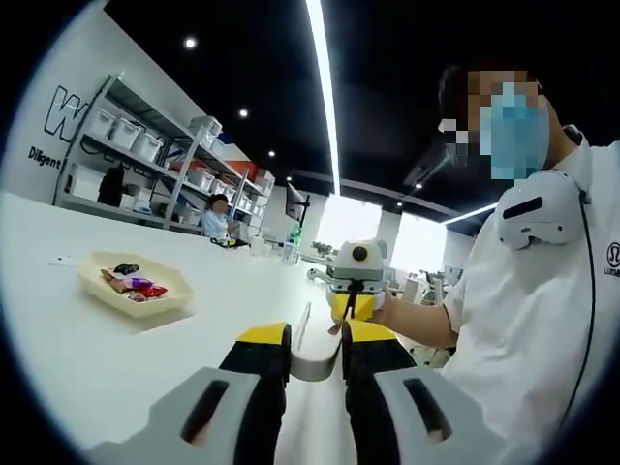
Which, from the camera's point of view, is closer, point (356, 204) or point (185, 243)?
point (185, 243)

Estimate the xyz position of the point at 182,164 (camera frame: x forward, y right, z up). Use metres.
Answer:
(2.141, -1.706, 0.887)

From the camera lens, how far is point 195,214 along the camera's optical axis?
105.35 inches

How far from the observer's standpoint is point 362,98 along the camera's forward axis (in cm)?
228.0

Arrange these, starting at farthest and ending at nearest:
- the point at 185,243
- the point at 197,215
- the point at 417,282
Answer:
the point at 417,282 > the point at 197,215 > the point at 185,243

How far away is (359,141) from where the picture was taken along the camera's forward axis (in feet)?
11.145

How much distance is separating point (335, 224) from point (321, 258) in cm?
246.6

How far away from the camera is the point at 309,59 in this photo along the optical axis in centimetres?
173.0

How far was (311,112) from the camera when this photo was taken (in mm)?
2809

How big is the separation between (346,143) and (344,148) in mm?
202

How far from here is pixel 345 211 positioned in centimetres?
604.3

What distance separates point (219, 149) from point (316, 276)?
2.688 meters

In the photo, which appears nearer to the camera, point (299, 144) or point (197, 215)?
point (197, 215)

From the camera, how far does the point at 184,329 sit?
20.7 centimetres

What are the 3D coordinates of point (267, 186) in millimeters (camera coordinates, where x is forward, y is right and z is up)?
(4967, -1171, 1163)

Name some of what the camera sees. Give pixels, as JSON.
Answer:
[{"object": "white table", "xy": [87, 358]}]

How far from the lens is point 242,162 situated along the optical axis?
13.962ft

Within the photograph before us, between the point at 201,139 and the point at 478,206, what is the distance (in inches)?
239.27
